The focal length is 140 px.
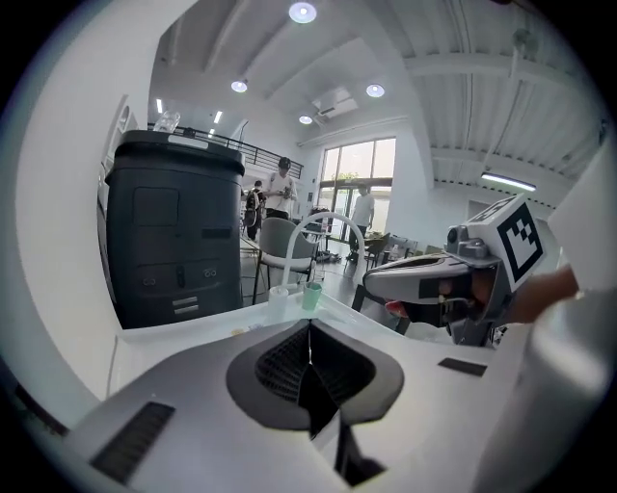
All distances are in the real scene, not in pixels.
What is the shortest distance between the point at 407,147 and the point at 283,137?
450.0cm

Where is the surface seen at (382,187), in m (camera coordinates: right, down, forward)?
(2.465, -1.950, 4.106)

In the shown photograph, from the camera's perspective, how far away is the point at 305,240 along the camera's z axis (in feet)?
3.263

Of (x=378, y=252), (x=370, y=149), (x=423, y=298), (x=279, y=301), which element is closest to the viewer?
(x=423, y=298)

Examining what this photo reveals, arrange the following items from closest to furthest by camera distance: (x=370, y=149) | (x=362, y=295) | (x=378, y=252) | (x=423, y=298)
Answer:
(x=423, y=298), (x=362, y=295), (x=378, y=252), (x=370, y=149)

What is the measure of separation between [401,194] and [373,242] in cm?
245.4

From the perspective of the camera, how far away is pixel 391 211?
3.724m

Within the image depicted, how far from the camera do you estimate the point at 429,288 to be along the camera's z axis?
104 mm

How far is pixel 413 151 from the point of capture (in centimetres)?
302.7

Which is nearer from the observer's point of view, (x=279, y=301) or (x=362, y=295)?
(x=279, y=301)

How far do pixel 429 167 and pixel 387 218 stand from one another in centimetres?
187.8

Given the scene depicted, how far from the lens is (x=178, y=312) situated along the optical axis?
431mm

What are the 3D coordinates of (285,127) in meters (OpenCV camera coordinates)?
(-0.757, -4.895, 4.856)

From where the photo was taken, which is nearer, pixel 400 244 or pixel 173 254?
pixel 173 254

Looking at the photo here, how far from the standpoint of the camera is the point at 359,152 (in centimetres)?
442.3

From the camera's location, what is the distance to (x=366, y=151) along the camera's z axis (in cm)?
422.6

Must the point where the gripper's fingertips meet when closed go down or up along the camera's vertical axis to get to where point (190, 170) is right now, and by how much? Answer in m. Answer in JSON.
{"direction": "up", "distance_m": 0.310}

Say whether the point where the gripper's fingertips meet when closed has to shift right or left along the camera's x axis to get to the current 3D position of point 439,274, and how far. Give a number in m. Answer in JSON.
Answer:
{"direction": "right", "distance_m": 0.108}

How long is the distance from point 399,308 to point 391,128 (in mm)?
5448

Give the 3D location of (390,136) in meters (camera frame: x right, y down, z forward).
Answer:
(2.630, -3.433, 3.399)

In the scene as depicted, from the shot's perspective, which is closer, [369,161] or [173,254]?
[173,254]

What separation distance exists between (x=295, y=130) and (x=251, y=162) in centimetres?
251.6

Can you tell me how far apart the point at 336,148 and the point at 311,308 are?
20.426 ft

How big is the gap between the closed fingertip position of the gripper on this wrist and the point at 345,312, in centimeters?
45.3

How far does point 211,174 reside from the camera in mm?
433

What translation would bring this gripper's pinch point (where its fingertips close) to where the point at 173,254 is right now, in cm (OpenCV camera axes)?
(-45.5, -3.2, 28.6)

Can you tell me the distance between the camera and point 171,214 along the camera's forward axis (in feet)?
1.200
